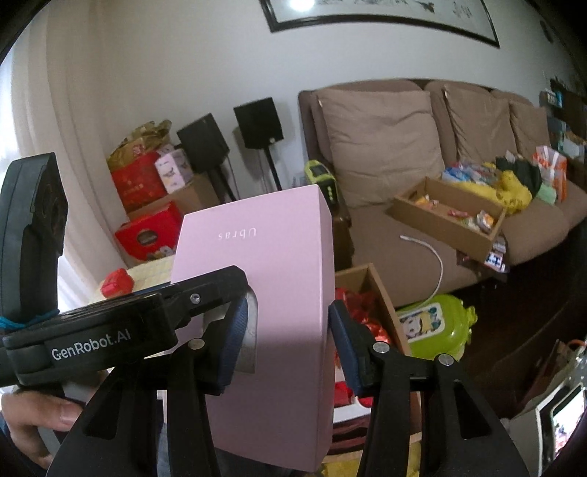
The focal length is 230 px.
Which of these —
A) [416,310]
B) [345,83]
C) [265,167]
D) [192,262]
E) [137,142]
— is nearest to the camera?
[192,262]

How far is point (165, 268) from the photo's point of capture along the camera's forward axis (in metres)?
0.54

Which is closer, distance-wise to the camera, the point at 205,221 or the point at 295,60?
the point at 205,221

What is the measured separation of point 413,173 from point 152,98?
1.35 meters

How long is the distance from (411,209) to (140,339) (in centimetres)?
74.9

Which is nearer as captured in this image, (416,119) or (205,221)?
(205,221)

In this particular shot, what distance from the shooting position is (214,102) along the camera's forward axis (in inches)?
38.08

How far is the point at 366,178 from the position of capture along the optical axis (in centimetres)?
82.2

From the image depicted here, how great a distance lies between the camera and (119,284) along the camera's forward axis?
0.45 metres

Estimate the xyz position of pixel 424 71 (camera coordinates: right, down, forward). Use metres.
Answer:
(0.784, -0.988, 0.834)

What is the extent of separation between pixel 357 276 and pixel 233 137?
0.98 m

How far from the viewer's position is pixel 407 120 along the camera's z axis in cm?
76.6

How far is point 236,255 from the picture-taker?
0.14 m

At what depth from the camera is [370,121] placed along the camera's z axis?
77.7cm

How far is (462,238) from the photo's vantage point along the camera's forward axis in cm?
50.8

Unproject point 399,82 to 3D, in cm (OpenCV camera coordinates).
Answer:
(55.2, -79.6, 80.4)

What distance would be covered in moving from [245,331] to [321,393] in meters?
0.05
